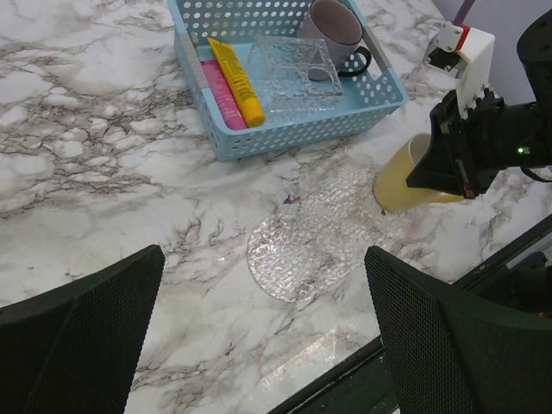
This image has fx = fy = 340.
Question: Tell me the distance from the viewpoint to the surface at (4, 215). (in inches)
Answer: It's 13.5in away.

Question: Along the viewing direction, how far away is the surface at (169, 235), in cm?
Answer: I'd say 39.0cm.

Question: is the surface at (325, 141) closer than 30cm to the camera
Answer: nope

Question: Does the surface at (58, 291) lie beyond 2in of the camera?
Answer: yep

